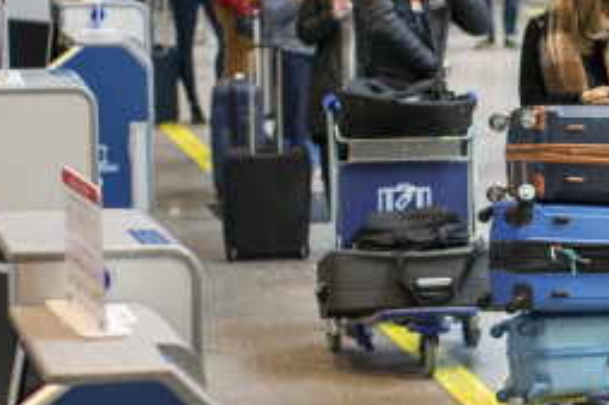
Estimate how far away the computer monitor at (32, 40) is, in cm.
1126.6
